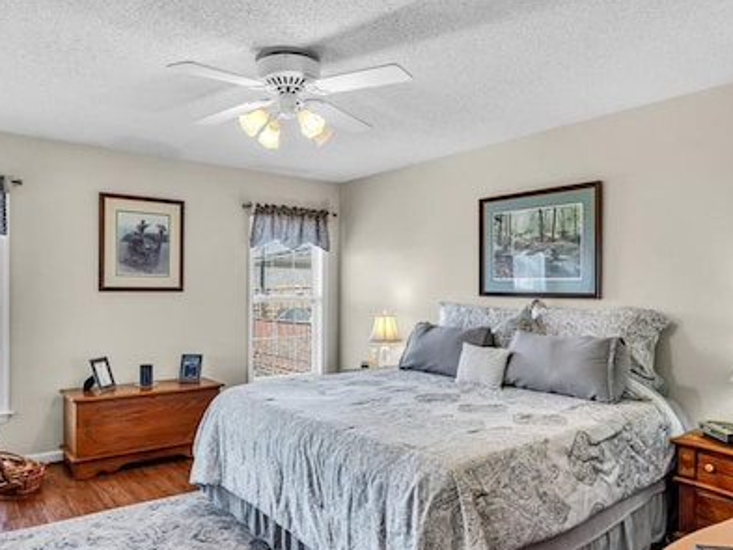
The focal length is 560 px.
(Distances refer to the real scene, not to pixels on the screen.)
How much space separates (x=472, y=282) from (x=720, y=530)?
3278 millimetres

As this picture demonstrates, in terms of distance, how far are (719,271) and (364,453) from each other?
233 cm

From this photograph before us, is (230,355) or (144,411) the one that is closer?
(144,411)

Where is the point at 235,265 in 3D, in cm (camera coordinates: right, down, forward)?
(-122, -8, 514)

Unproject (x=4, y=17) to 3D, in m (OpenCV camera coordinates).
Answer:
(-1.50, -1.06, 2.31)

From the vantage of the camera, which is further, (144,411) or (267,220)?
(267,220)

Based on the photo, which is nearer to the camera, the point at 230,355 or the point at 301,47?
the point at 301,47

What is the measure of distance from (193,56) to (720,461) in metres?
3.15

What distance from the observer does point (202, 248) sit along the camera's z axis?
4.93 m

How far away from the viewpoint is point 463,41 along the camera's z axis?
264cm

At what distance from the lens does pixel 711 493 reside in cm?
272

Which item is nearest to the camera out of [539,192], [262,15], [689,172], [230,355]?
[262,15]

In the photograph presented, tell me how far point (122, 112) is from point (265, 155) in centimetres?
135

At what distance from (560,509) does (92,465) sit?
10.6ft

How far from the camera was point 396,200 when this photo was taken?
5.26 meters

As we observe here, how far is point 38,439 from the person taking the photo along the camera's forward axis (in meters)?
4.03

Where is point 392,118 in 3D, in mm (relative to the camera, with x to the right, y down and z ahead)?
(159, -1010, 3747)

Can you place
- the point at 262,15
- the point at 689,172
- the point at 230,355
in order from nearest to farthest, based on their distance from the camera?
the point at 262,15 → the point at 689,172 → the point at 230,355

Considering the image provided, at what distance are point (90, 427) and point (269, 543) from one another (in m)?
1.86

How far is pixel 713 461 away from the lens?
2.70m

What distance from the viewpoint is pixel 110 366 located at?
4.39 metres

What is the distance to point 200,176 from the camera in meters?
4.94

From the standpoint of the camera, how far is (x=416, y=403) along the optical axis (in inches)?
114
